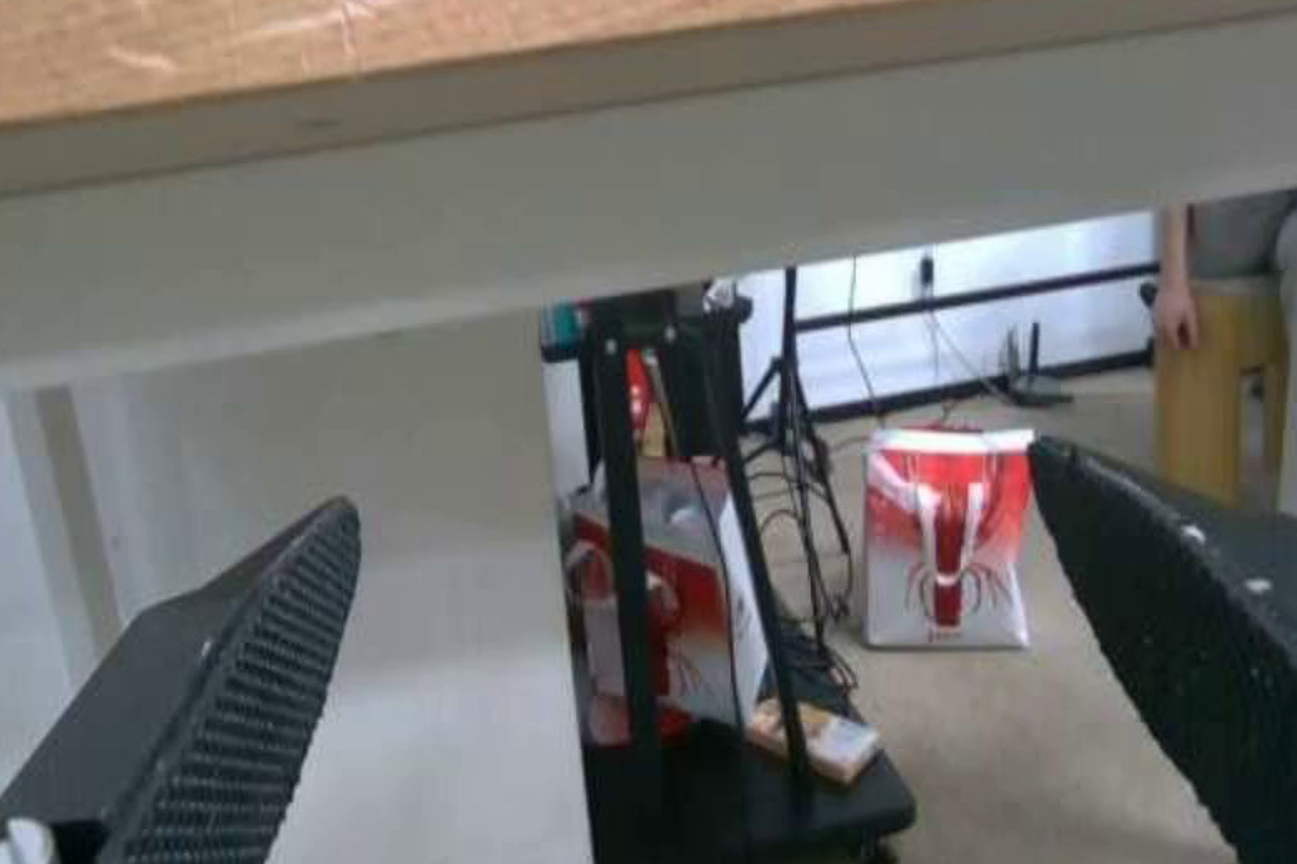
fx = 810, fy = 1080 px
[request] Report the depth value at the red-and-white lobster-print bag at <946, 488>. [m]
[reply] Somewhere near 1.454 metres.
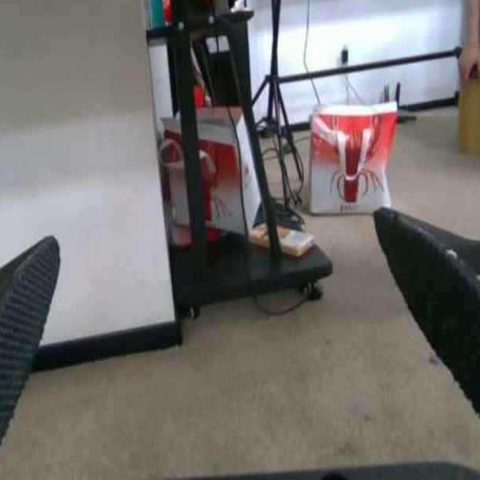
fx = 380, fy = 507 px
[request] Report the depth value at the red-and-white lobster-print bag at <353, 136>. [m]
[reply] Somewhere near 1.366 metres.
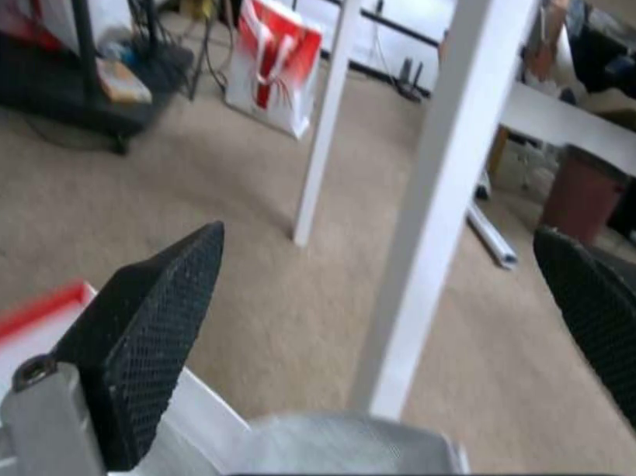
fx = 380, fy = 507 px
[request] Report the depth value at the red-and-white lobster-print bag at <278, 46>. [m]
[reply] Somewhere near 1.249 metres.
